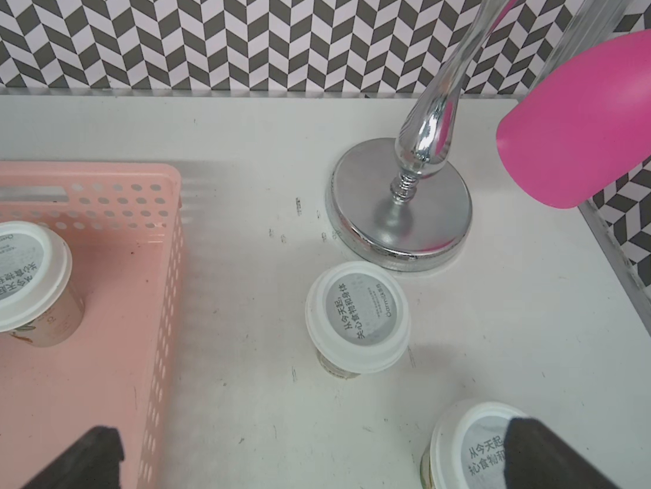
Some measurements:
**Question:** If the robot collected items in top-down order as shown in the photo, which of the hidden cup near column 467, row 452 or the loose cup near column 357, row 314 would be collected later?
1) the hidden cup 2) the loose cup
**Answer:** 1

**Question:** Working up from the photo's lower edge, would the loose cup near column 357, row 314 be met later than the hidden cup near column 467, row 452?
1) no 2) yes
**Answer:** 2

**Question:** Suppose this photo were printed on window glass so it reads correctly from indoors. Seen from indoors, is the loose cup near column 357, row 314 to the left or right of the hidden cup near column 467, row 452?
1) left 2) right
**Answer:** 1

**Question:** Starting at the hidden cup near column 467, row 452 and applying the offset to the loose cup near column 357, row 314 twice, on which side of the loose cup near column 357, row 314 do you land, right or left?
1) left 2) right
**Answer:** 1

